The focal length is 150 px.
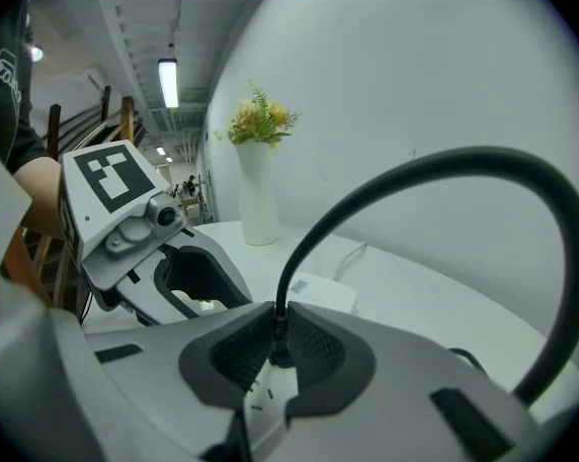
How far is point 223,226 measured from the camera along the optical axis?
0.514 metres

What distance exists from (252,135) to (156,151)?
452.7 centimetres

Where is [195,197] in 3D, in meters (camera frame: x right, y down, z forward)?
(-2.294, -0.820, 3.308)

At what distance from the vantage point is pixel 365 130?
304 millimetres

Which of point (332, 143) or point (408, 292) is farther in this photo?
point (332, 143)

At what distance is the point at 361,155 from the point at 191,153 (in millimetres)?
4052

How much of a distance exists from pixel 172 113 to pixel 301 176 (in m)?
3.351

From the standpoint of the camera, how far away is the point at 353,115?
1.030 ft

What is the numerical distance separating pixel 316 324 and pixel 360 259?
0.258 meters

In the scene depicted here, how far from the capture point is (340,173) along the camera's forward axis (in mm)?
394

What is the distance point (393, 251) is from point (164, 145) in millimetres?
4648

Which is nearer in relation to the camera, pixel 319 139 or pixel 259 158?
pixel 259 158

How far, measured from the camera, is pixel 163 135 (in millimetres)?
2620

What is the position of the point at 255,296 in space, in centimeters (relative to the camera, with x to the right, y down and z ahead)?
(-5.2, 10.3, 22.5)

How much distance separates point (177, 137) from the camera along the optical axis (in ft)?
9.093

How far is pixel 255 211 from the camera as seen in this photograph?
0.355 metres

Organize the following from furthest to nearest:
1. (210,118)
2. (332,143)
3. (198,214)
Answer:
1. (198,214)
2. (210,118)
3. (332,143)

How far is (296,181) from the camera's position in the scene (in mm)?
551

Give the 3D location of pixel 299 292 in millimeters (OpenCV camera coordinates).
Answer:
(12, 76, 181)

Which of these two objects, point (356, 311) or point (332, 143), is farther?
point (332, 143)

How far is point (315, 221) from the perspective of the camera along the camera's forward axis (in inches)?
20.20

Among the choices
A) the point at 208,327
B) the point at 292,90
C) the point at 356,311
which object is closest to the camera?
the point at 208,327

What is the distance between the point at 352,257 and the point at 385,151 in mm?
243
